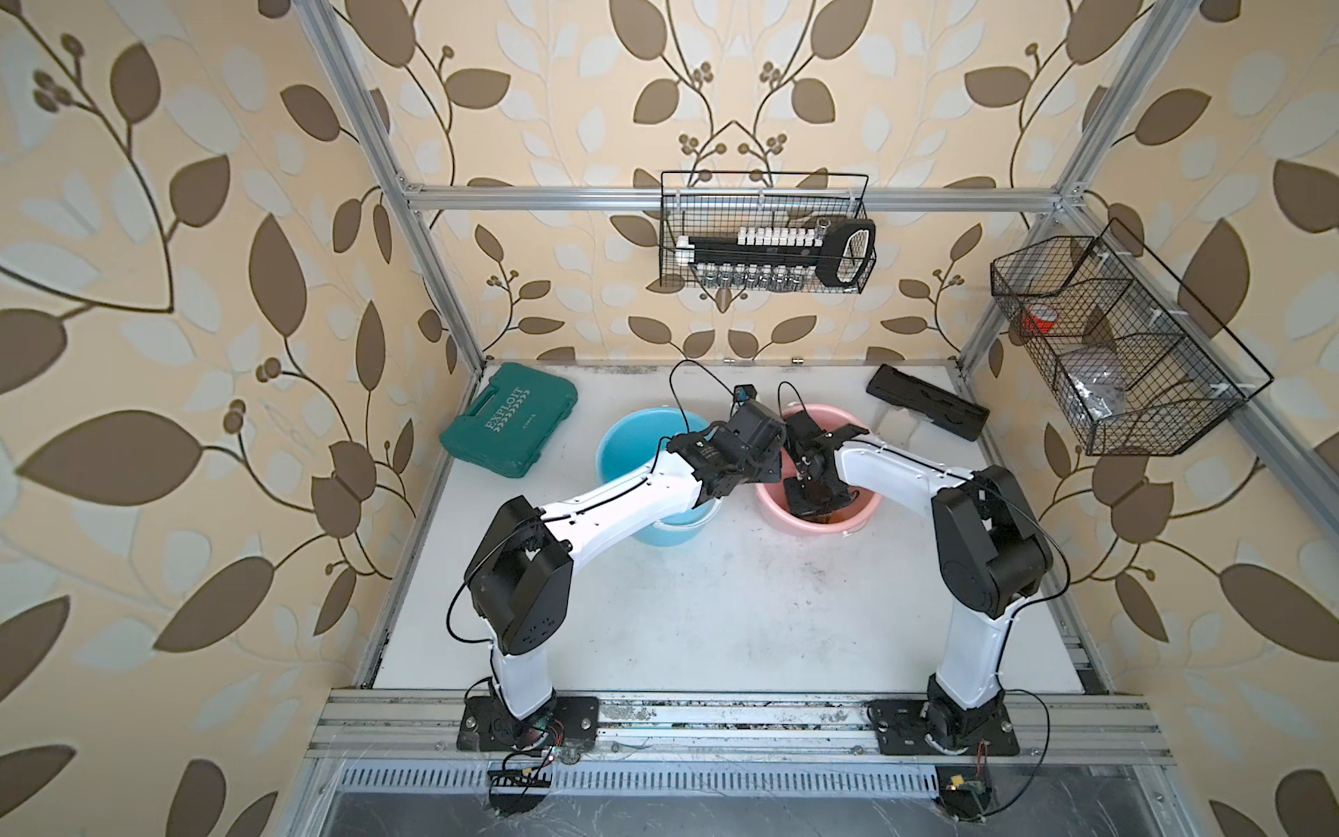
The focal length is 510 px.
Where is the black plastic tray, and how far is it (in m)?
(965, 418), 1.093 m
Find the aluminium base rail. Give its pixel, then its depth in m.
(355, 725), 0.766 m
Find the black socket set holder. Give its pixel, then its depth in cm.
(835, 253), 84.6 cm
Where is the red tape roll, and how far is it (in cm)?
(1042, 321), 82.2 cm
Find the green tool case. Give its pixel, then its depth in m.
(508, 424), 1.044 m
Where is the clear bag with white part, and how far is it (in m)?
(897, 425), 1.074 m
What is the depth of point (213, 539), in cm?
58.6
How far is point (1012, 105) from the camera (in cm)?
83.0
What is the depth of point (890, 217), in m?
0.976
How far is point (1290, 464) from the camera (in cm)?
55.8
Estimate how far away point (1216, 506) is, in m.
0.679
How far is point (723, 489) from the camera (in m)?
0.620
